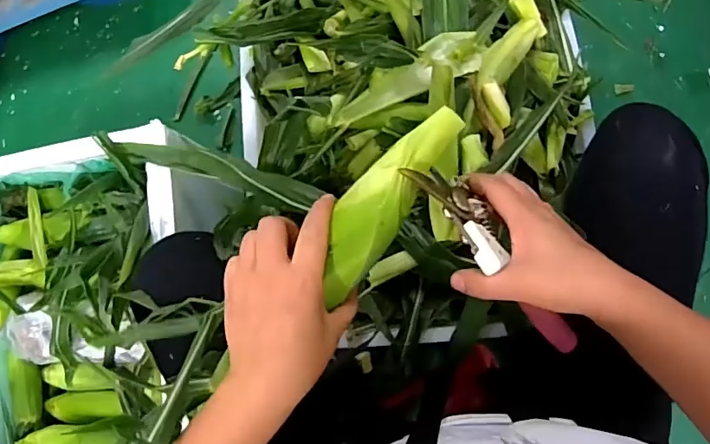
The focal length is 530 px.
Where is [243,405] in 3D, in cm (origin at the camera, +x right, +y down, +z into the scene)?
(-7.8, 13.6, 36.9)

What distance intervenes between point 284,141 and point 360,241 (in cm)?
21.7

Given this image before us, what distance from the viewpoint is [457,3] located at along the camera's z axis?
558 mm

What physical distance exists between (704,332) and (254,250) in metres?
0.355

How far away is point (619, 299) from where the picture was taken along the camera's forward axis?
351mm

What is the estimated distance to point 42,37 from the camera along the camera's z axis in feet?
3.608

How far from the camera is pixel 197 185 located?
0.789m

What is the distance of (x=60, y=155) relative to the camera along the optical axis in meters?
0.723

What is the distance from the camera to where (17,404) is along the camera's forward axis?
0.770 metres

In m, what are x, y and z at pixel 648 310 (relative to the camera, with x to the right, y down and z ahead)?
(0.214, 0.066, 0.340)

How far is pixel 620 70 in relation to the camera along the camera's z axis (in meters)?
0.883

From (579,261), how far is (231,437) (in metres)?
0.284

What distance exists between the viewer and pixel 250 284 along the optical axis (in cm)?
39.3

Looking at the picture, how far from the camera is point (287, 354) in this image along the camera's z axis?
1.231 feet

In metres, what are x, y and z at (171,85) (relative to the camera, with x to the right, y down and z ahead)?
(-0.371, -0.280, 1.017)
